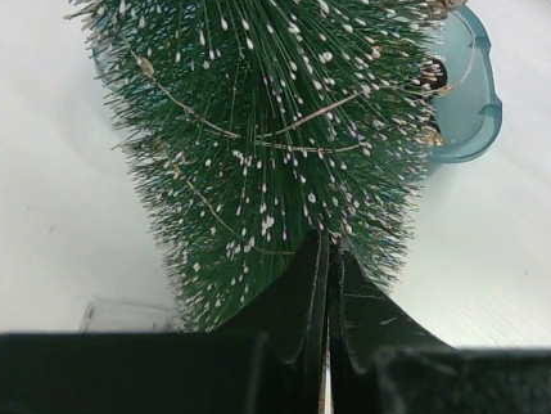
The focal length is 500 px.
(1) How far from the camera would you say the surface at (215, 247) is? Give it in centimetres.
Solution: 18.7 cm
(2) Of the surface at (162, 52) and the teal tray at pixel (479, 99), which one is farther from the camera?
Solution: the teal tray at pixel (479, 99)
(3) I need to know: is the surface at (176, 144) over 21 cm from the camera? (yes/no)
Solution: no
